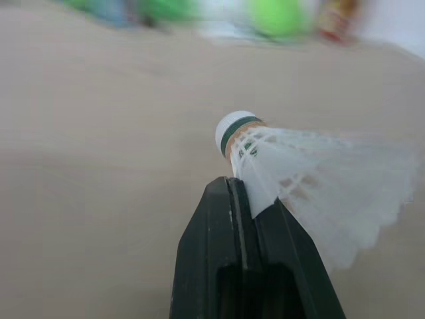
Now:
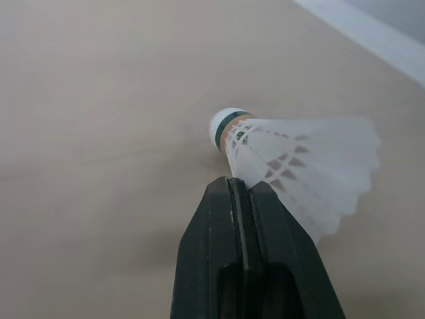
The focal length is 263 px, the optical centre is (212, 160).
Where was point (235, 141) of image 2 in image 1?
moved
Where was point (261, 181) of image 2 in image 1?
moved
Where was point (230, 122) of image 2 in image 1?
moved
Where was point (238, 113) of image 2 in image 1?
moved
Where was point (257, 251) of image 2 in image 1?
on the gripper
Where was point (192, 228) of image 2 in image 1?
on the gripper
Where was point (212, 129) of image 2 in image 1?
moved
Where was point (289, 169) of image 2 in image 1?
moved
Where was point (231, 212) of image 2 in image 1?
on the gripper
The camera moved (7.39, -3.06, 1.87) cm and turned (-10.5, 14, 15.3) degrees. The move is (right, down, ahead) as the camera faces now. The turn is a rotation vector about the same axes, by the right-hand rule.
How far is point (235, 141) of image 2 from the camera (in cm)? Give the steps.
In image 1: it moved, so can't triangulate
Estimated depth ≈ 12.0 cm
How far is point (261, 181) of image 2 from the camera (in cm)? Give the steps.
In image 1: it moved, so can't triangulate
Estimated depth ≈ 8.4 cm
